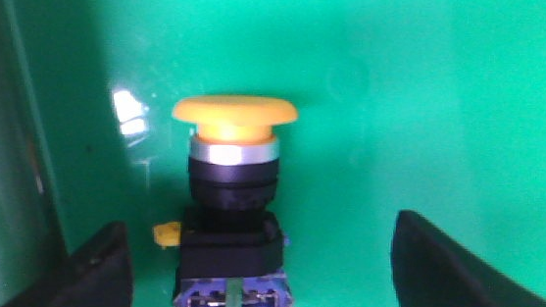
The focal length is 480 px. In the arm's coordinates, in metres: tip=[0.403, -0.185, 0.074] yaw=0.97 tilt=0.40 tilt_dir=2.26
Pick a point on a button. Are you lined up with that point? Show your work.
Button: at (233, 231)
Where the gripper would land: (261, 241)
Offset right in the picture ≈ -0.008 m
Offset up in the picture ≈ 0.002 m
Picture right, in the arm's axes = (cos(yaw), sin(yaw)) = (cos(0.97), sin(0.97)) = (0.565, 0.825)
Picture up, in the arm's axes = (-sin(yaw), cos(yaw)) = (-0.825, 0.565)
Move = offset right × picture right + offset up × picture up = -0.008 × (0.565, 0.825) + 0.002 × (-0.825, 0.565) = (-0.006, -0.005) m
New position = tip + move = (0.403, -0.185) + (-0.006, -0.005) = (0.397, -0.190) m
Length of the move = √((-0.006)² + (-0.005)²) = 0.008 m
Lined up (within 0.02 m)? 0.008 < 0.02, so yes
